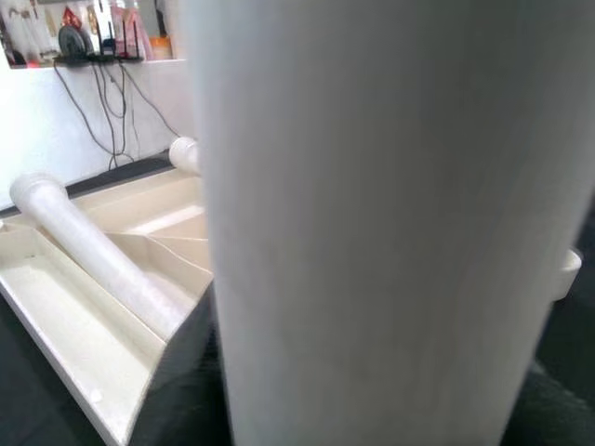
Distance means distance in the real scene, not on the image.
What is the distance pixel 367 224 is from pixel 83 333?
28.7 centimetres

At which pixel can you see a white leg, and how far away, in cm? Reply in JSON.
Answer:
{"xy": [371, 232], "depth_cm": 5.1}

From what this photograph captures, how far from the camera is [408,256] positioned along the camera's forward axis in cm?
5.2

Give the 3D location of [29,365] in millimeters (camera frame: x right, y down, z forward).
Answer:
(-181, 98, 253)

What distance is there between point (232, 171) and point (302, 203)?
0.038 ft

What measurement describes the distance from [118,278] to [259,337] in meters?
0.267

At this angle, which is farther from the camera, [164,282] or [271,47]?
[164,282]

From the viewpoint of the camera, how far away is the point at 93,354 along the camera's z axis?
0.254 metres

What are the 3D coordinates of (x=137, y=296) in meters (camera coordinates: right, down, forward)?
(-0.118, 0.057, 0.277)

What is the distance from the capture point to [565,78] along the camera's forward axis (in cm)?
4.6

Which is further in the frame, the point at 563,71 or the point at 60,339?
the point at 60,339

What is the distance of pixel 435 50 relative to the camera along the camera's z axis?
0.141ft

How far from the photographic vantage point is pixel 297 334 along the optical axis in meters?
0.057

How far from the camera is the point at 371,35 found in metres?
0.043

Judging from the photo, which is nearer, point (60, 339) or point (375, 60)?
point (375, 60)

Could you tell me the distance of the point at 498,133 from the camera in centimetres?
4.7

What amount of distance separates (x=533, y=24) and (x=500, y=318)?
0.040 meters

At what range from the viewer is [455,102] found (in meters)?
0.045
